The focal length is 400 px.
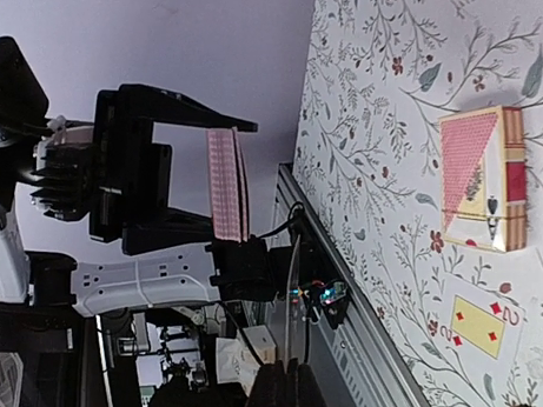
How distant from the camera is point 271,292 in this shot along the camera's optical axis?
0.52 meters

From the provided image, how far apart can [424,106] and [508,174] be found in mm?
121

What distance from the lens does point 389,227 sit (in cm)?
38.5

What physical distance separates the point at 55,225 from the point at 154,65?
1.147 ft

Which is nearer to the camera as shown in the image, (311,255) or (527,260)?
(527,260)

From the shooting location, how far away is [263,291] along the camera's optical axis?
1.688 ft

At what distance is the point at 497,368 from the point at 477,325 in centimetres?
3.8

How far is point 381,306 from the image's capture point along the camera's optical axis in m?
0.41

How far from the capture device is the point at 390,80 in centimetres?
35.8

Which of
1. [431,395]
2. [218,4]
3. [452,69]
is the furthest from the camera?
[218,4]

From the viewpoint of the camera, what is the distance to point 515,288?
229 millimetres

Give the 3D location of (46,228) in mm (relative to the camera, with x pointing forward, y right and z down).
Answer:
(669, -418, 53)

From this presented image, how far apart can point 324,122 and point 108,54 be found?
336 millimetres

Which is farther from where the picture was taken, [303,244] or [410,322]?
[303,244]

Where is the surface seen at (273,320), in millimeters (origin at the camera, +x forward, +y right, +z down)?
(817, 4, 245)

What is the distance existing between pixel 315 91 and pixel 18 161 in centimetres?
39.6

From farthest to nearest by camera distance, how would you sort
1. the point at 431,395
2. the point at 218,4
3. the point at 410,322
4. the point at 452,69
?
the point at 218,4 → the point at 410,322 → the point at 431,395 → the point at 452,69

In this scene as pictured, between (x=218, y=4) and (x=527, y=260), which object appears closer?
(x=527, y=260)

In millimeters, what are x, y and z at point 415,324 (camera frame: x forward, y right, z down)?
(348, 133, 114)

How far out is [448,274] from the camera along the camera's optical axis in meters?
0.30

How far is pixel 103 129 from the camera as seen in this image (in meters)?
0.24

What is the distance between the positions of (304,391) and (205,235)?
7.06 inches

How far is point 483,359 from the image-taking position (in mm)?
258
